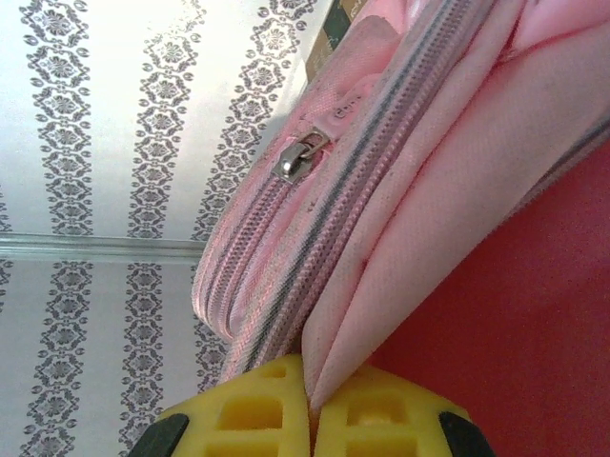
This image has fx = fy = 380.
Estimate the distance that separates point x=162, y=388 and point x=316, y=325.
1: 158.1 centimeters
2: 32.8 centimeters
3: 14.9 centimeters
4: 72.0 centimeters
4
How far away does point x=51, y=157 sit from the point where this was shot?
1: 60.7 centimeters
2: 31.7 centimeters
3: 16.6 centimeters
1
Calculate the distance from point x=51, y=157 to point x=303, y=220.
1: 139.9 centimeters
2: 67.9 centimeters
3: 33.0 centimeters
2
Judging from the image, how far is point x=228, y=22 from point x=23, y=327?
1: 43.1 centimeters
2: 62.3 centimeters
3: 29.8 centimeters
2
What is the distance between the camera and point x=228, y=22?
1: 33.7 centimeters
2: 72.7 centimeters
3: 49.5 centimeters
3
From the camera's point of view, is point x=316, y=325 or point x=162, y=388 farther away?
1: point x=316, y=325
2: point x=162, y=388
2
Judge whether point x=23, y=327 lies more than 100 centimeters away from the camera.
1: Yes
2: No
2
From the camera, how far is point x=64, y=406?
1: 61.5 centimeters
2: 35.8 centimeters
1
